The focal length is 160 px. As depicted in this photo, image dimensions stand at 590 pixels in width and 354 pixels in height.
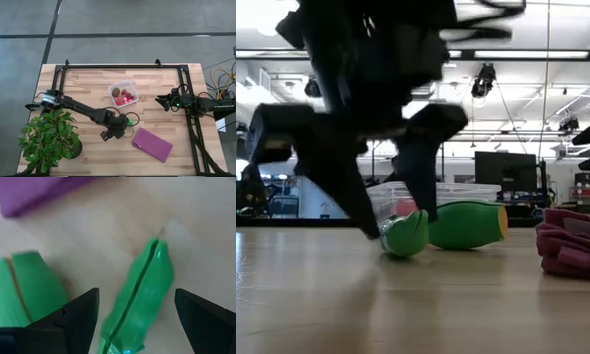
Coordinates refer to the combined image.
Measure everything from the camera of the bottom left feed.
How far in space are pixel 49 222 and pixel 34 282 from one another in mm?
68

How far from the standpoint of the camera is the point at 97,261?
0.144 meters

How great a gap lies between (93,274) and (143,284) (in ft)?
0.171

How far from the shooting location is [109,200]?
14.2 cm

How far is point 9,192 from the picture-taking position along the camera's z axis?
0.152 metres

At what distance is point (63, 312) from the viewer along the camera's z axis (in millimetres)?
71

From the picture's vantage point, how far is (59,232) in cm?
15.3

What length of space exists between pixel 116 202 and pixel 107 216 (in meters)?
0.015

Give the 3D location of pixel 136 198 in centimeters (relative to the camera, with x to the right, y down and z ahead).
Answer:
(1.6, -5.8, 13.7)

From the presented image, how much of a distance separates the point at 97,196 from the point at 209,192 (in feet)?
0.306

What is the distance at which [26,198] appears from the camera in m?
0.146

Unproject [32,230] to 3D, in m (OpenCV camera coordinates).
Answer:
(-0.084, -0.035, 0.159)

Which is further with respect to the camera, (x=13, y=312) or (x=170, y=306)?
(x=170, y=306)

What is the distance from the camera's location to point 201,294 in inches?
4.84

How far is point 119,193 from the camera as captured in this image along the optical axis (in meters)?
0.140

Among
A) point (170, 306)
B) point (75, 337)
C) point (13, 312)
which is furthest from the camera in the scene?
point (170, 306)
